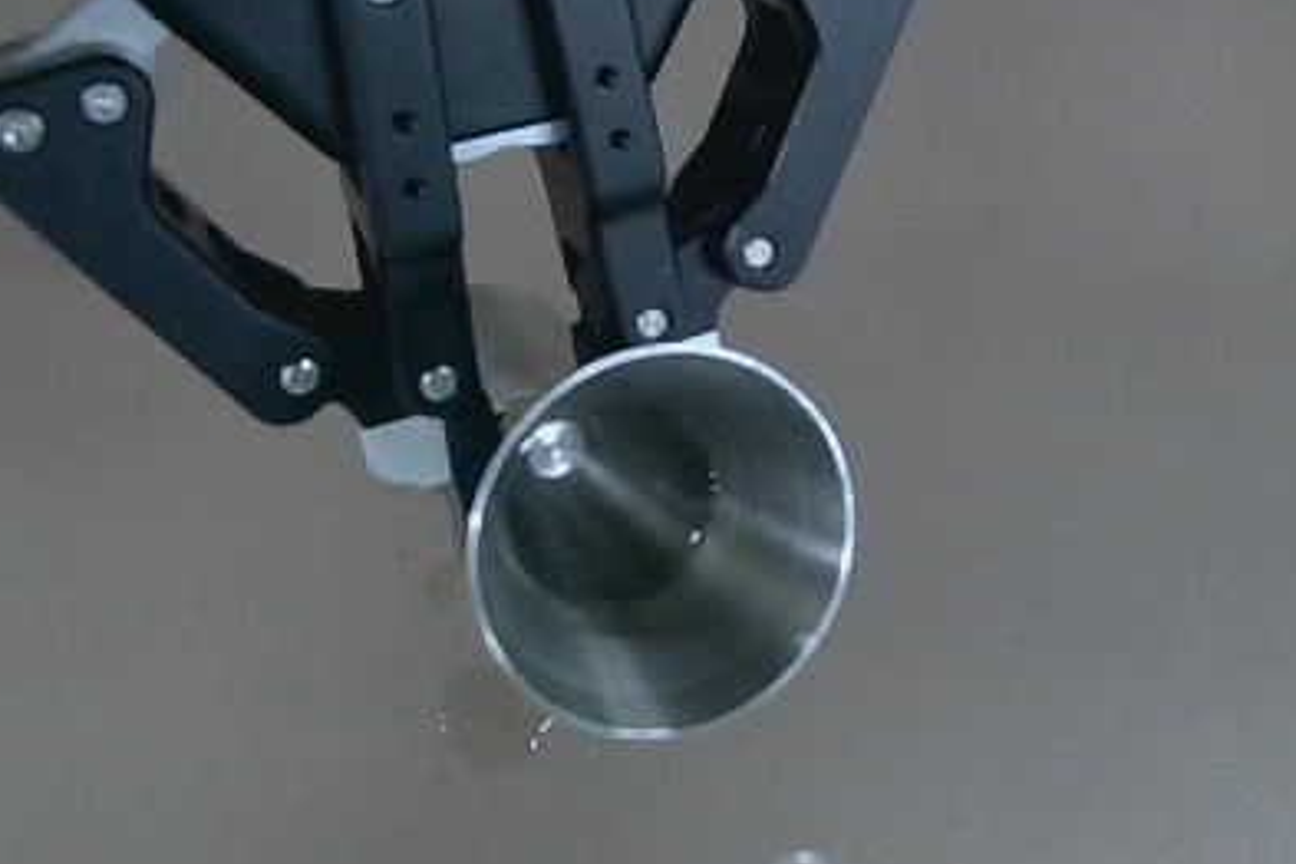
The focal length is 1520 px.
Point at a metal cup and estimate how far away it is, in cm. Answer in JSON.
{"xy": [657, 532], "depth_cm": 21.7}
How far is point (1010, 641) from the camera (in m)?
0.442
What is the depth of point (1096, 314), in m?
0.463
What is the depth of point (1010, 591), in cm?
44.4
